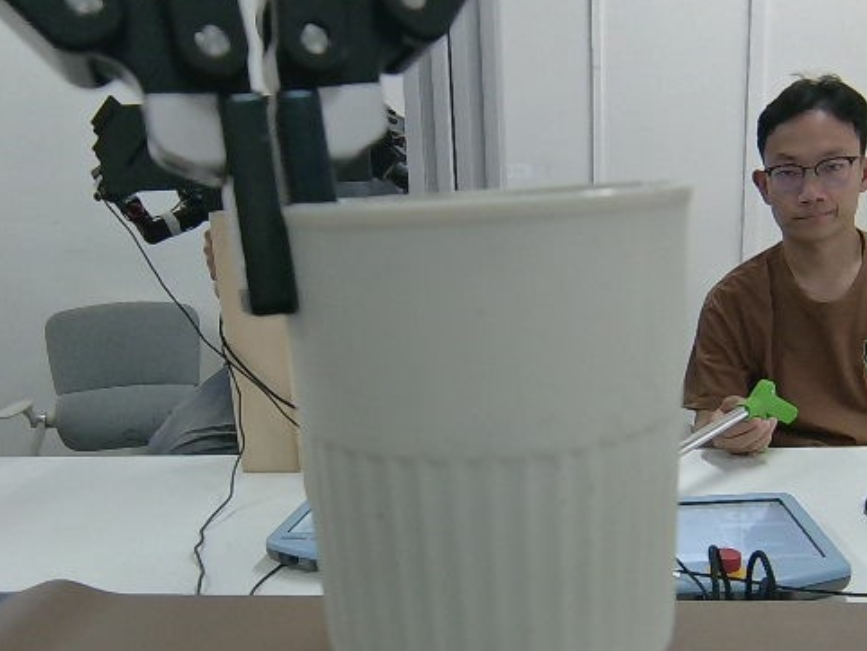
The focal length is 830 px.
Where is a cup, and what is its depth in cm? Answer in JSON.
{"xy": [488, 337], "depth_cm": 17.5}
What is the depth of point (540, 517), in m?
0.19
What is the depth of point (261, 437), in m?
1.27
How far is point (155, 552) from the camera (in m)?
1.01
